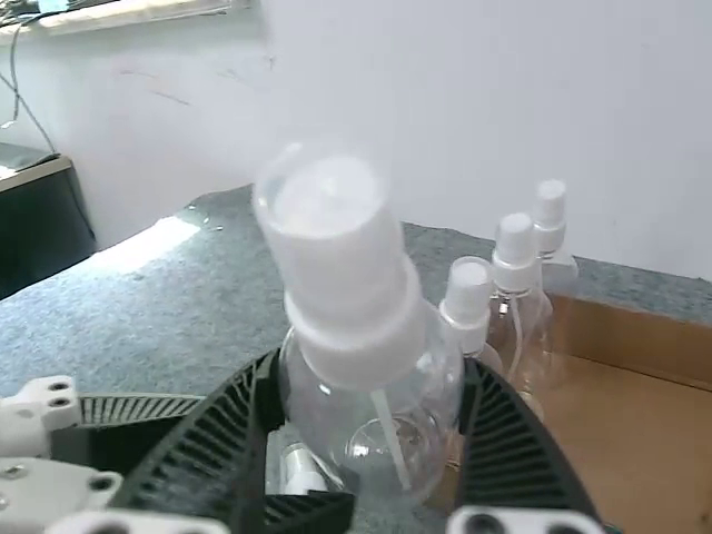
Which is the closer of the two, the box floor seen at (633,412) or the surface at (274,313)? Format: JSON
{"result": "box floor seen at (633,412)"}
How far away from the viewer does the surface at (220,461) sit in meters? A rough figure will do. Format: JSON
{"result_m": 0.09}
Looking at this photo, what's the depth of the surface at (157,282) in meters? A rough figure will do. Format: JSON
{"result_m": 0.57}
